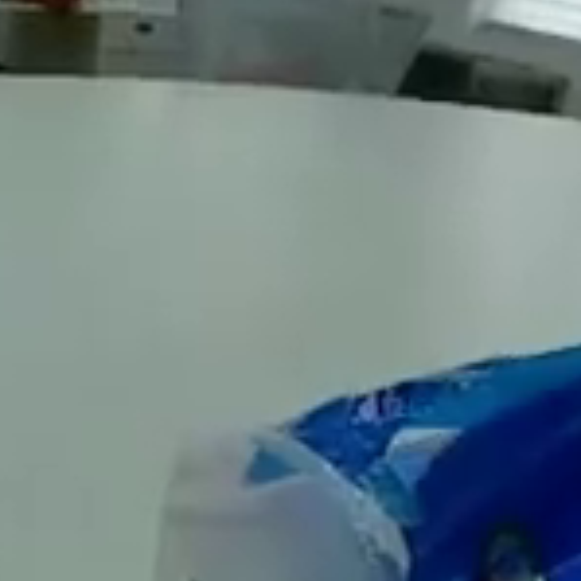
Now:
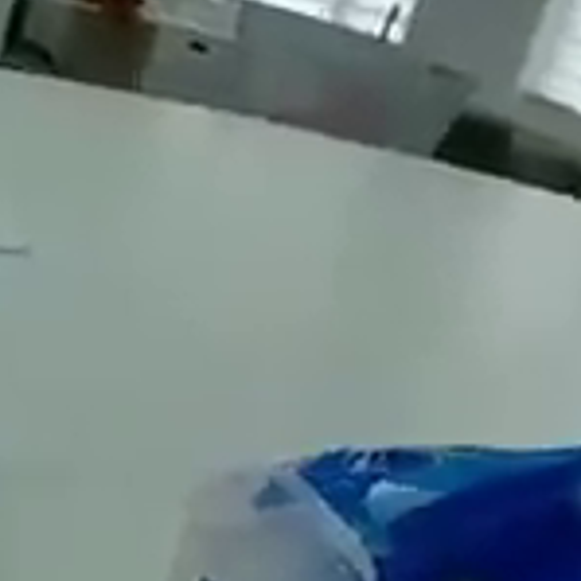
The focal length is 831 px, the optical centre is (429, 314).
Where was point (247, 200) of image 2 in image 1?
[205, 160]
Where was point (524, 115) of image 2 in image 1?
[482, 43]
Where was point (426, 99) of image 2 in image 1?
[381, 41]
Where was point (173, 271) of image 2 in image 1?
[130, 240]
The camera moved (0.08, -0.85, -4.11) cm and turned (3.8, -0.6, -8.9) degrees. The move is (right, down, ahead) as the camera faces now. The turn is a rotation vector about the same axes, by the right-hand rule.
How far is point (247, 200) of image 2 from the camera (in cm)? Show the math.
In image 1: (205, 160)
Lens distortion: too large to triangulate
Depth by eye ~ 64.4 cm
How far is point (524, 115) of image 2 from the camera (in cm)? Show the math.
In image 1: (482, 43)
Lens distortion: too large to triangulate
Depth by eye ~ 280.7 cm
